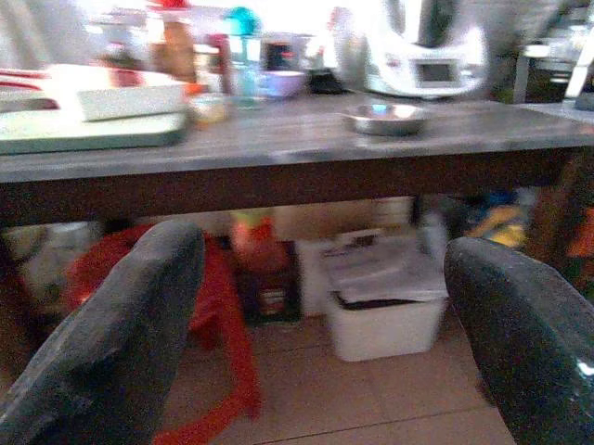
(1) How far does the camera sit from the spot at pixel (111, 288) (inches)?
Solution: Depth: 2.7 in.
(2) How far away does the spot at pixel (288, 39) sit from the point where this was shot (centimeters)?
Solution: Roughly 107.6 cm.
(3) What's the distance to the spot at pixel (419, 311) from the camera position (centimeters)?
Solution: It's 103.1 cm away.
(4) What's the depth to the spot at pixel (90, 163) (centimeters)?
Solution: 50.8 cm, roughly.
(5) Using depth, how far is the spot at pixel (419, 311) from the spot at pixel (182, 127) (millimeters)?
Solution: Close to 778 mm.
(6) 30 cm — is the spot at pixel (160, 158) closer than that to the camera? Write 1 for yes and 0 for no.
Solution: 0
